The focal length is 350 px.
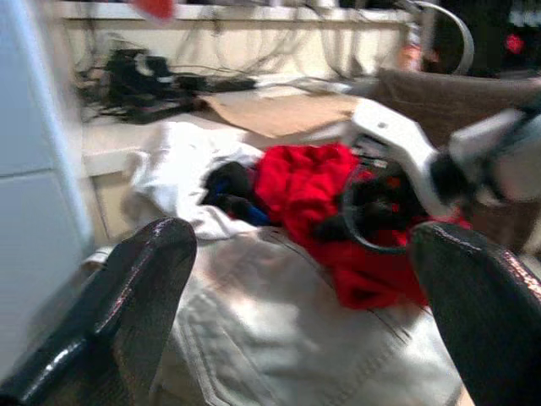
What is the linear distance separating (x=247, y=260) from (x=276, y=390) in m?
0.12

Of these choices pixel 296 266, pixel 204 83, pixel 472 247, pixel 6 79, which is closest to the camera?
pixel 472 247

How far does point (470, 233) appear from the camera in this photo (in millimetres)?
83

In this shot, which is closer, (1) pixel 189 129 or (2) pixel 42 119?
(2) pixel 42 119

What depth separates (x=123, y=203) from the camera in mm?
341

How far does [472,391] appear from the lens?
72 millimetres

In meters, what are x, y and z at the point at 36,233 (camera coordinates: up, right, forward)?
(-0.025, -0.206, 0.294)

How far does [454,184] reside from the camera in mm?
254

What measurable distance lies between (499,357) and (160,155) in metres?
0.32

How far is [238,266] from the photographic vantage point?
32.2 cm

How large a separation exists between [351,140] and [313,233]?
10.8 cm

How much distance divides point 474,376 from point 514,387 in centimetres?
1.0

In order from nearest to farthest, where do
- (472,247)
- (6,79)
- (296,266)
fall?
(472,247), (6,79), (296,266)

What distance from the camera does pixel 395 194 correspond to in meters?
0.28

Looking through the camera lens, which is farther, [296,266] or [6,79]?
[296,266]

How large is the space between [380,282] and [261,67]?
0.93 meters

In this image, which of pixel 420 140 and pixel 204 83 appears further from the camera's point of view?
pixel 204 83

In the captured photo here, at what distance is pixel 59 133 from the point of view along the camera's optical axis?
276 mm

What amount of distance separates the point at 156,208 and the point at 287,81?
832 mm

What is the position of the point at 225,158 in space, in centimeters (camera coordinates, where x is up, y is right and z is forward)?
(5.4, -5.9, 40.7)

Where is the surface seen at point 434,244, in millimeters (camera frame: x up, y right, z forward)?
(-10, 41, 88)

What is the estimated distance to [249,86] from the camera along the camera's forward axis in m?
0.97

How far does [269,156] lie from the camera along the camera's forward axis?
17.01 inches
